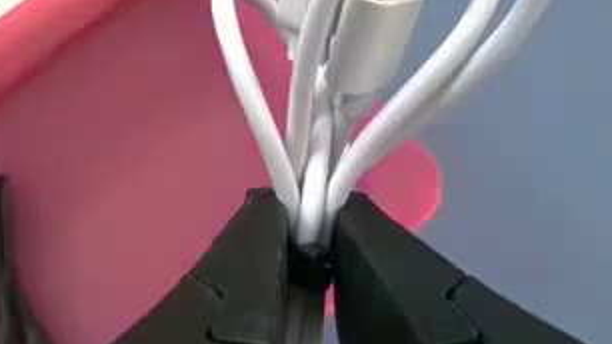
Query: How do the surface at (7, 317) and the surface at (325, 117) compare, which is closer to the camera?
Result: The surface at (325, 117).
Query: From where this photo was taken, how far away is the surface at (581, 11)? Measure in cm. Round it. Don't use digits.
Result: Forty centimetres.
Query: Is the camera closer to the surface at (445, 7) than to the surface at (455, 65)? (yes/no)
Result: No.
Query: what depth is the surface at (49, 15) at
Measure in cm. Round it. Don't use digits.
Result: Twenty-nine centimetres.
Query: How far does the surface at (317, 55) lie from the point of view of this shot? Measure in cm. Round it. Don't use digits.
Result: Ten centimetres.
Query: How far is the surface at (455, 65) located from the surface at (445, 7)? Measure in cm. Round it. Don't use digits.
Result: Thirty-one centimetres.
Query: Distance, the surface at (7, 317) to the surface at (581, 11)? Measure in cm. Round it. Don't use digits.
Result: Thirty-six centimetres.
